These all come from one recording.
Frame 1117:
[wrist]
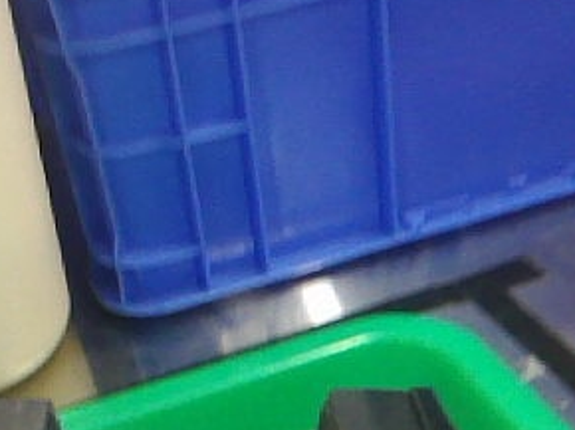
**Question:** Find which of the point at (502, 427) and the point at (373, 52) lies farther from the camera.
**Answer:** the point at (373, 52)

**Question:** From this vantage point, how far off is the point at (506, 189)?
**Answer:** around 48.7 centimetres

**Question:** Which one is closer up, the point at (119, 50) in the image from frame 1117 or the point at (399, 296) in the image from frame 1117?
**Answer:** the point at (119, 50) in the image from frame 1117

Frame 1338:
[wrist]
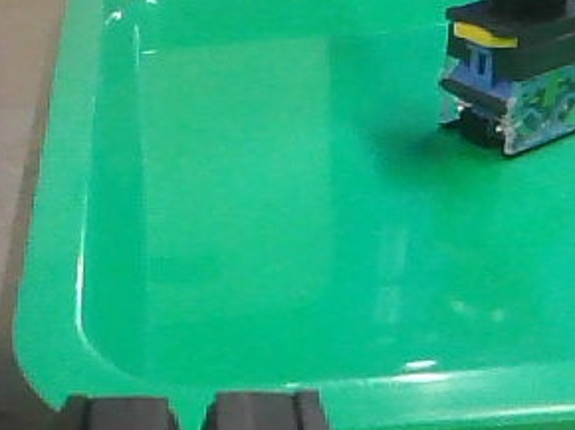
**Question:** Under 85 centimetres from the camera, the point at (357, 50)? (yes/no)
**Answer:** yes

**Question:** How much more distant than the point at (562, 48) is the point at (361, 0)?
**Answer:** around 12.8 centimetres

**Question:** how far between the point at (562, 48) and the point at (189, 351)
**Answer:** around 14.1 centimetres

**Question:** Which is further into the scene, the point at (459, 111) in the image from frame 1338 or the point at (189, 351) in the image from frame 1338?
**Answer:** the point at (459, 111) in the image from frame 1338

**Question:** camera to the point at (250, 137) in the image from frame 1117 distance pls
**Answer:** around 41.7 centimetres

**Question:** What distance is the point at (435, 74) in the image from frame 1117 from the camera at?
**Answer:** around 44.0 centimetres

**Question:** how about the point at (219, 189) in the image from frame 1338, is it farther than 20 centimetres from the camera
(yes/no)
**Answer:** yes

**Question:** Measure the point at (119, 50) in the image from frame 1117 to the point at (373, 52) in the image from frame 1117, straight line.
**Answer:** around 11.1 centimetres

